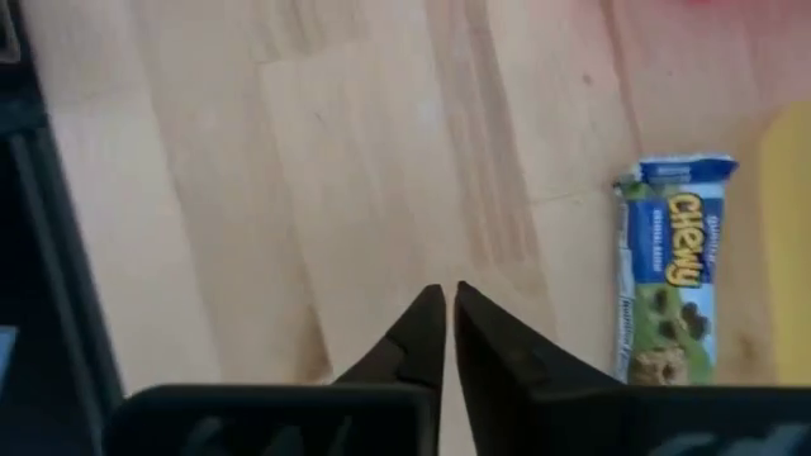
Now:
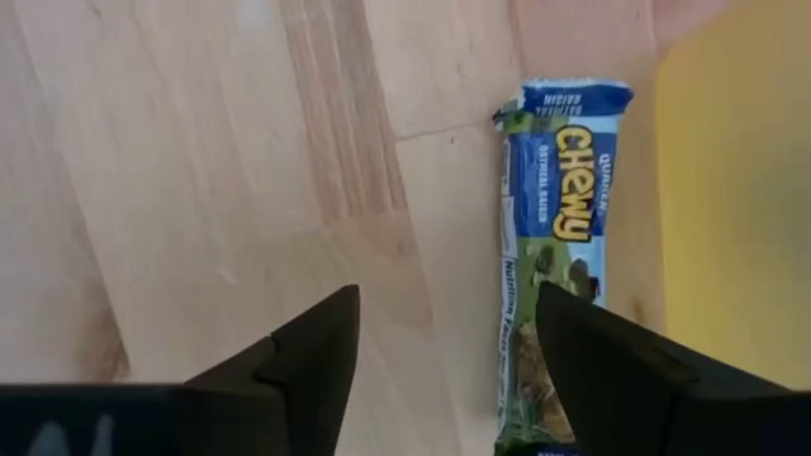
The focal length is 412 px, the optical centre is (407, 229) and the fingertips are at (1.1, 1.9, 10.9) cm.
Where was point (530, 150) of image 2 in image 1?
[645, 213]
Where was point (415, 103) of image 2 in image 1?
[546, 173]
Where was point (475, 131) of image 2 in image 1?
[597, 195]
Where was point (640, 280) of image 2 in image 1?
[753, 321]
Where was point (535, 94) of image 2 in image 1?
[650, 168]
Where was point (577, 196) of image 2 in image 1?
[688, 251]
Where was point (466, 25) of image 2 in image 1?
[588, 110]
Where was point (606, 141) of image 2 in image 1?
[714, 205]
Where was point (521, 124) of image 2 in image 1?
[638, 193]
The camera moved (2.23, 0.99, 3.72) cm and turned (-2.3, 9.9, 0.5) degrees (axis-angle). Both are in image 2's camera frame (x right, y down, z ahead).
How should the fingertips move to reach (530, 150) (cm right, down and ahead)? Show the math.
Match in image 1: (645, 213)
Lens distortion: small
With the camera's turn undone = (645, 213) rotated by (2.3, -9.9, -0.5) degrees = (558, 197)
Shift in y = 197 - 150 = 47 px
Pixels from centre = 197 - 229 = -32 px
Depth = (focal length · move down - pixels from centre · move ahead) / shift = (412 · 0.99 - (-32) · 3.72) / 47 = (407.88 - (-119.04)) / 47 = 526.92 / 47 = 11.2 cm
Right of the camera = (x - centre x) · depth / focal length = (530 - 407) · 11.2 / 412 = 3.3 cm
Down from the camera = (y - centre y) · depth / focal length = (150 - 229) · 11.2 / 412 = -2.1 cm
From the fingertips = (right, down, depth) - fingertips = (3.3, -2.1, 11.2) - (1.1, 1.9, 10.9) = (2.2, -4.0, 0.3) cm
Is that point where the fingertips would close? no
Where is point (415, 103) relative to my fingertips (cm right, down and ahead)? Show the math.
Match in image 1: (546, 173)
Lens distortion: small
With the camera's turn undone = (546, 173) rotated by (2.3, -9.9, -0.5) degrees = (470, 158)
Shift in x = 470 - 415 = 55 px
Pixels from centre = 470 - 407 = 63 px
Depth = (focal length · move right - pixels from centre · move ahead) / shift = (412 · 2.23 - 63 · 3.72) / 55 = (918.76 - 234.36) / 55 = 684.4 / 55 = 12.4 cm
Right of the camera = (x - centre x) · depth / focal length = (415 - 407) · 12.4 / 412 = 0.2 cm
Down from the camera = (y - centre y) · depth / focal length = (103 - 229) · 12.4 / 412 = -3.8 cm
From the fingertips = (right, down, depth) - fingertips = (0.2, -3.8, 12.4) - (1.1, 1.9, 10.9) = (-0.9, -5.7, 1.5) cm
Is that point where the fingertips would close? no
